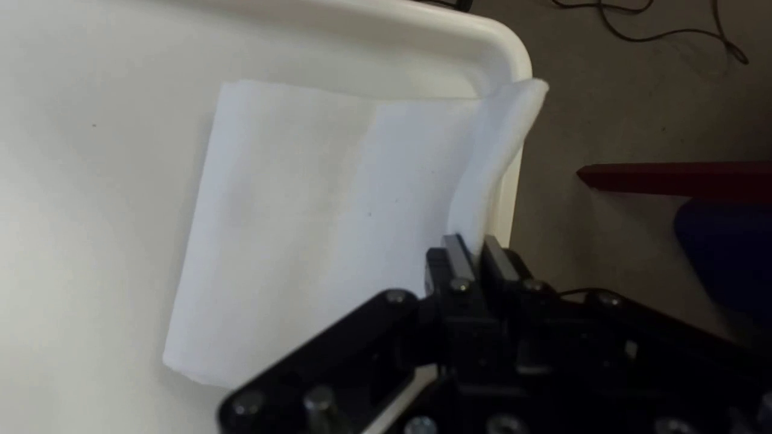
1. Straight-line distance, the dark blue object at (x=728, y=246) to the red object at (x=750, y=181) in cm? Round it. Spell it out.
Forty centimetres
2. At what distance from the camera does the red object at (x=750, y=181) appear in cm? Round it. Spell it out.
Seventy centimetres
